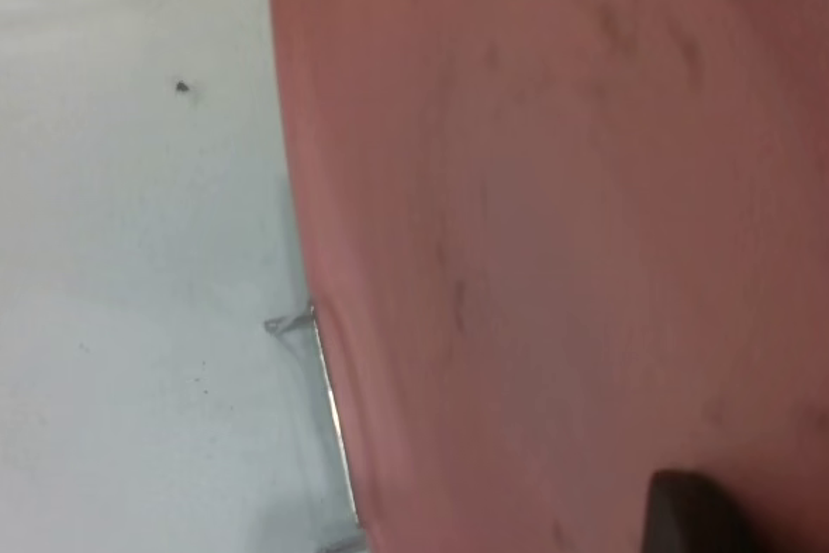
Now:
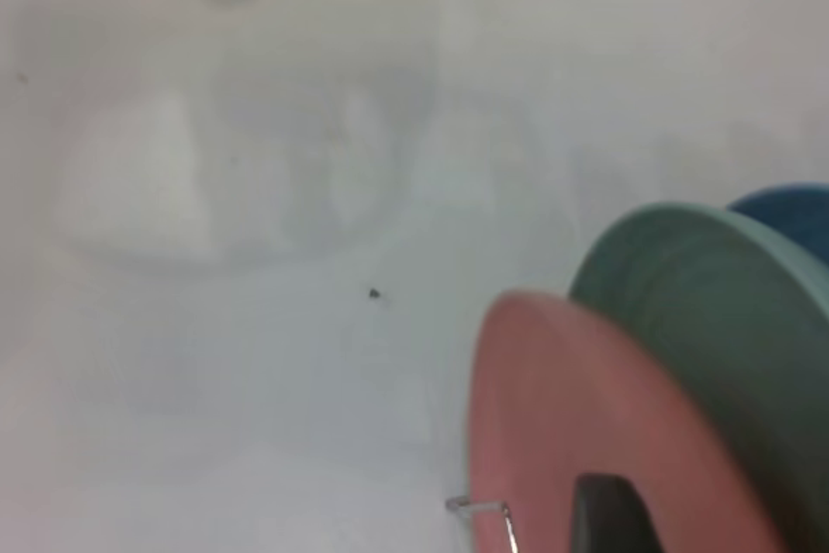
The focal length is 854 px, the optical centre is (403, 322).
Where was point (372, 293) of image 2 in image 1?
[179, 86]
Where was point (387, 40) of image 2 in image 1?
out of view
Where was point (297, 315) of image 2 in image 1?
[94, 110]
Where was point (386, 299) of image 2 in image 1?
[197, 92]
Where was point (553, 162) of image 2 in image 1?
out of view
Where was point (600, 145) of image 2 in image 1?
out of view
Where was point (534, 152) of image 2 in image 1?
out of view
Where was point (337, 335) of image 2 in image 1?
[141, 134]
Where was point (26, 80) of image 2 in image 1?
out of view
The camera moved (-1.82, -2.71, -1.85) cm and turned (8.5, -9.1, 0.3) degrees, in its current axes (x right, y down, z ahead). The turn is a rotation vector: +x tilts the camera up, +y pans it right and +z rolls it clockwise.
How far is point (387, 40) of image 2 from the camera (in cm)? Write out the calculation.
In image 1: out of view, so can't triangulate
Depth: about 43.0 cm
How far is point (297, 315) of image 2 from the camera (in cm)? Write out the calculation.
In image 1: (94, 110)
Lens distortion: small
With the camera's turn undone = (94, 110) rotated by (-8.5, 9.1, -0.3) degrees = (245, 248)
Disparity in y = 248 - 315 = -67 px
Pixels from centre = 248 - 322 = -74 px
Depth = (focal length * move down - pixels from centre * move ahead) / disparity = (854 * (-2.71) - (-74) * (-1.85)) / (-67) = (-2314.34 - 136.9) / (-67) = -2451.24 / (-67) = 36.6 cm
